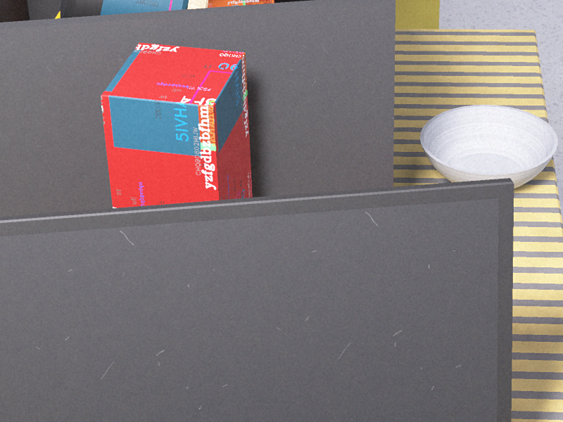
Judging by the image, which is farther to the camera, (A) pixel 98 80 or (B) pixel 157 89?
(A) pixel 98 80

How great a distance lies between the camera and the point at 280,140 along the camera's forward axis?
110.0 cm

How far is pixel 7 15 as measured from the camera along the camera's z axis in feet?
4.090

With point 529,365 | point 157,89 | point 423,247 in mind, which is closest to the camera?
point 423,247

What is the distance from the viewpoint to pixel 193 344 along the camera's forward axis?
881 millimetres

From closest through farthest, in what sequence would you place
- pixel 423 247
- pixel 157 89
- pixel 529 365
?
pixel 423 247
pixel 157 89
pixel 529 365

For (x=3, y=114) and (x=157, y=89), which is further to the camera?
(x=3, y=114)

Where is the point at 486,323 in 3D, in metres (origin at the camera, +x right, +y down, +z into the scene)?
(0.121, 0.066, 0.892)

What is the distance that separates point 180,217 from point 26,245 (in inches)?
3.47

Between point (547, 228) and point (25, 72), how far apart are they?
0.431 meters

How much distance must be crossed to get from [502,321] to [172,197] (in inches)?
9.38

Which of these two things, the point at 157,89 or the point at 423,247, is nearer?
the point at 423,247

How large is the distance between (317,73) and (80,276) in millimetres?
289

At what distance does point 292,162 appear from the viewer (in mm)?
1111

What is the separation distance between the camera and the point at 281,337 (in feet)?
2.901

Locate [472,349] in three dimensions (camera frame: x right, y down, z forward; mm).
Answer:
(114, 83, 898)

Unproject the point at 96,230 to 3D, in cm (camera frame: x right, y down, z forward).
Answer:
(-10.4, 1.1, 84.9)

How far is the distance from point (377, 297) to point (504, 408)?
112 millimetres

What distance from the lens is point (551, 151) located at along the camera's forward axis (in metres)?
1.226

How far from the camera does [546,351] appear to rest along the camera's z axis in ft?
3.510

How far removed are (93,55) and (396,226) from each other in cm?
29.3

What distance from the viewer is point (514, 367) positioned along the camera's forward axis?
41.57 inches

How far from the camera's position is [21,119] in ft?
3.508
